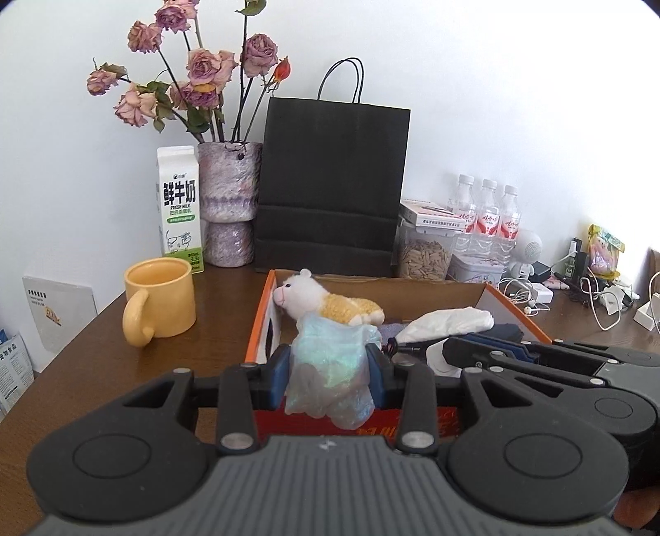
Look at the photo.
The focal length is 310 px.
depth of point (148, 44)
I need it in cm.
34.0 centimeters
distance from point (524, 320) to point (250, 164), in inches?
19.7 inches
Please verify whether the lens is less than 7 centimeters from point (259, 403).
no
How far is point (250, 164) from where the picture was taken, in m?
0.514 meters
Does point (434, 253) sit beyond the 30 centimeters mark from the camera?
yes
